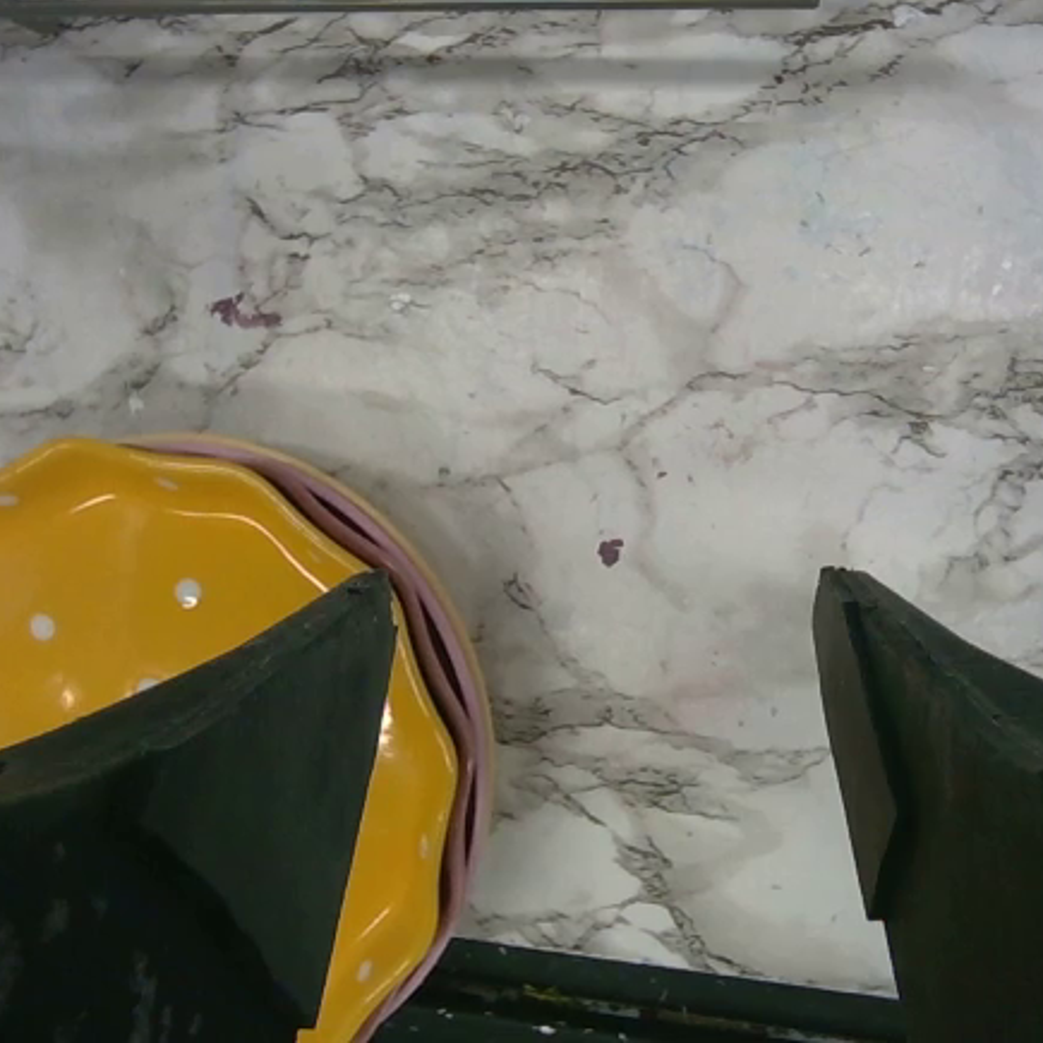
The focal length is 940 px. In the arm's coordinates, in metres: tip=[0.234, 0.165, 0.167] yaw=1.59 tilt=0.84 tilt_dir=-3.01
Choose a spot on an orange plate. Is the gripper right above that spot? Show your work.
Orange plate: at (53, 586)
Spot straight below the gripper: (693, 516)
Error right in the picture ≈ -0.184 m
Error up in the picture ≈ -0.015 m
Picture right, in the arm's axes = (cos(yaw), sin(yaw)) = (cos(1.59), sin(1.59)) = (-0.019, 1.000)
Picture up, in the arm's axes = (-sin(yaw), cos(yaw)) = (-1.000, -0.019)
Move = error right · picture right + error up · picture up = -0.184 · (-0.019, 1.000) + (-0.015) · (-1.000, -0.019) = (0.018, -0.184) m
Target = tip + move = (0.234, 0.165) + (0.018, -0.184) = (0.252, -0.019) m
Distance to move = √(0.018² + (-0.184)²) = 0.185 m
Lined up (within 0.02 m)? 0.185 ≥ 0.02, so no
